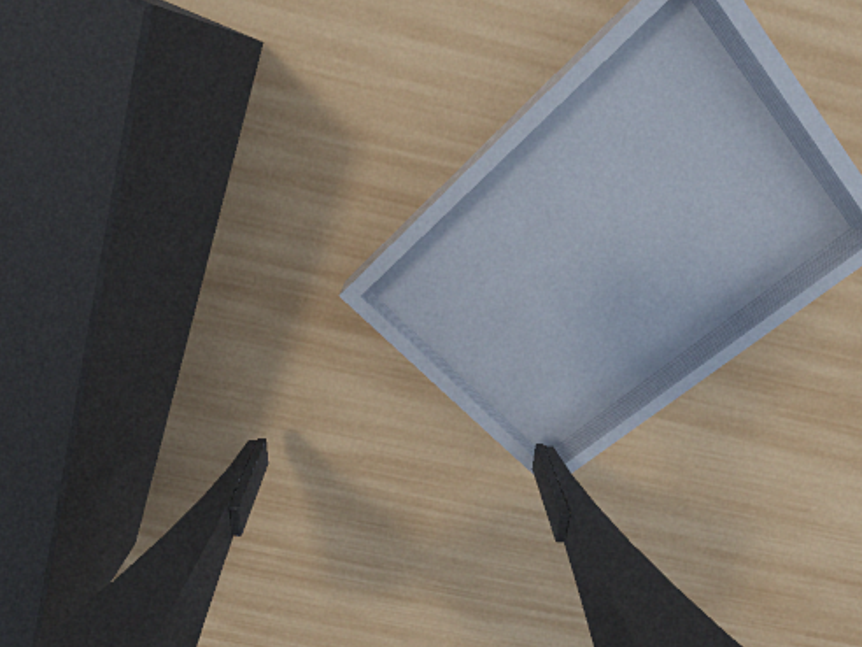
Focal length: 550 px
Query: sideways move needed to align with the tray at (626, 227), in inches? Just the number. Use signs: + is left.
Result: -2.3
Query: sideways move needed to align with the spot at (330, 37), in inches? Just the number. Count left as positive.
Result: +0.7
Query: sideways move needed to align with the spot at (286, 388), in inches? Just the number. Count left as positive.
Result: +1.4
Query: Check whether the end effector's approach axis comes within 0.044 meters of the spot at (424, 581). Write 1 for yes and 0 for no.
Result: 0
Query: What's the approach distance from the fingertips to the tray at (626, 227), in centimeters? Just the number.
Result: 1.0
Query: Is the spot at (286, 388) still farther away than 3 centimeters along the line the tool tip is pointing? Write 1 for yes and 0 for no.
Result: 0
